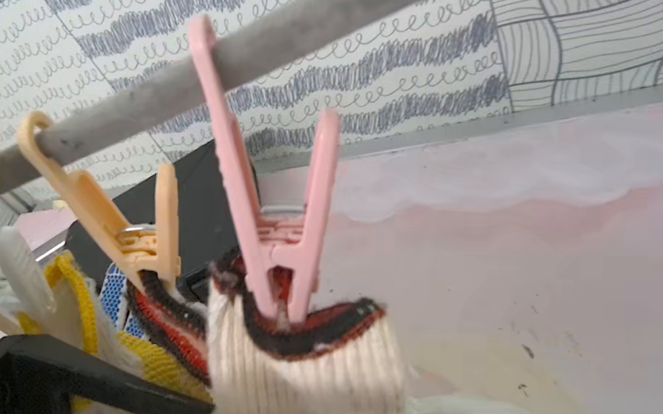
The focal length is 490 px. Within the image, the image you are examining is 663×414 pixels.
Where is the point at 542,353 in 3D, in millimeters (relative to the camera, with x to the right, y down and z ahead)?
(122, 83, 312)

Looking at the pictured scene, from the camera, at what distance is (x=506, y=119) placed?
0.466 metres

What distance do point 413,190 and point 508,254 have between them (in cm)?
10.3

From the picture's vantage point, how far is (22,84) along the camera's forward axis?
595mm

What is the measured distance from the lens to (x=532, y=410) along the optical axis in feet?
0.960

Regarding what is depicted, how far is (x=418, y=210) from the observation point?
1.391 feet

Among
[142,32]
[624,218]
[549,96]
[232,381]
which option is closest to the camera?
[232,381]

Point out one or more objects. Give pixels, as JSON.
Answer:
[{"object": "pink peg", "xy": [283, 234]}, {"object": "white peg", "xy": [24, 267]}, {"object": "orange peg", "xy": [140, 236]}, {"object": "yellow-dotted glove", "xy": [155, 364]}]

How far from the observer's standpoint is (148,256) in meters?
0.153

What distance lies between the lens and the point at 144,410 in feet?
0.501

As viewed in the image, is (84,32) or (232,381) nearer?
(232,381)

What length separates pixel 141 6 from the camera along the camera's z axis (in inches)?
18.51

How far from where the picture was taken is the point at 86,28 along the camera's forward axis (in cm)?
50.6

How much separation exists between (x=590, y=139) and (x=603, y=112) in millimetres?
31

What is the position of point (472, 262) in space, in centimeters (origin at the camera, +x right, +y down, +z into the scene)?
(9.7, 3.9, 37.2)

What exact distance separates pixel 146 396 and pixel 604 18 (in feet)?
1.321

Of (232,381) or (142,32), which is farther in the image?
(142,32)

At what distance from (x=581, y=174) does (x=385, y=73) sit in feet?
0.591
